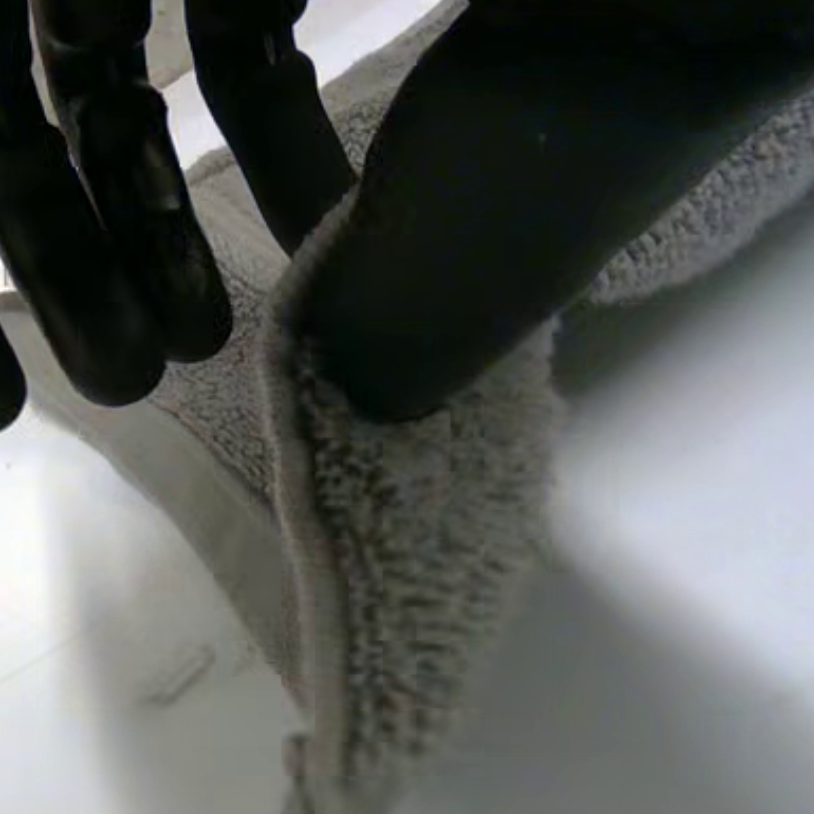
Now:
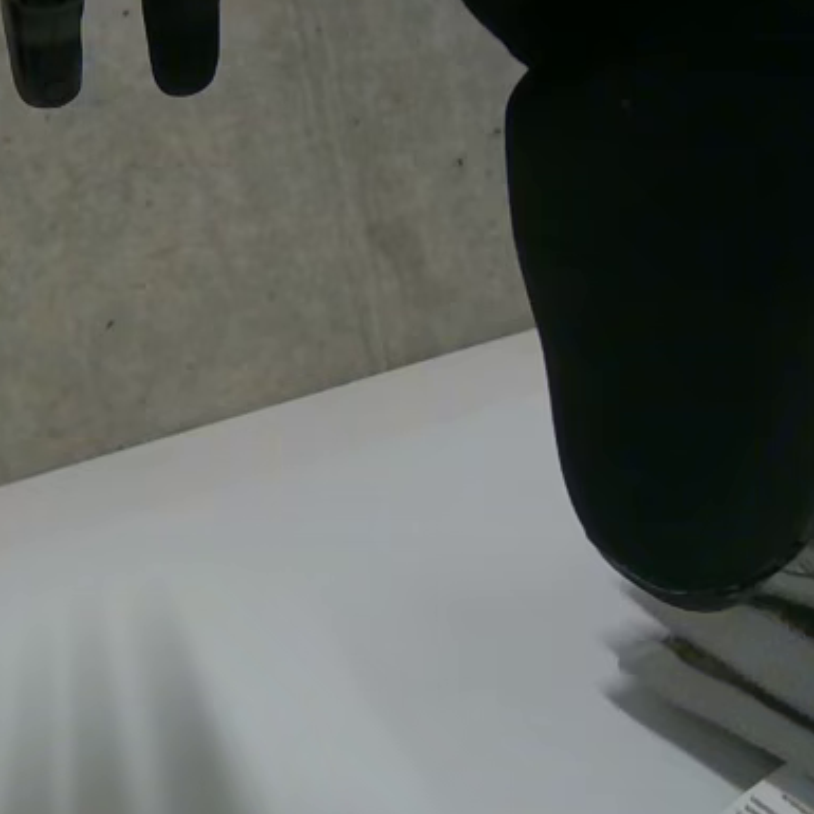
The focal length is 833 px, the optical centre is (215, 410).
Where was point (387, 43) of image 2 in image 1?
out of view
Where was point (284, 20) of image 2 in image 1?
out of view
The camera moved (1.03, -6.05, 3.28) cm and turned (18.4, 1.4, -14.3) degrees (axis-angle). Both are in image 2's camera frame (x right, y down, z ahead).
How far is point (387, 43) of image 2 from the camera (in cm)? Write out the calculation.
Match in image 1: out of view, so can't triangulate
Estimated depth ≈ 64.4 cm
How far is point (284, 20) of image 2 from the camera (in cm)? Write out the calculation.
Match in image 1: out of view, so can't triangulate
Estimated depth ≈ 62.7 cm
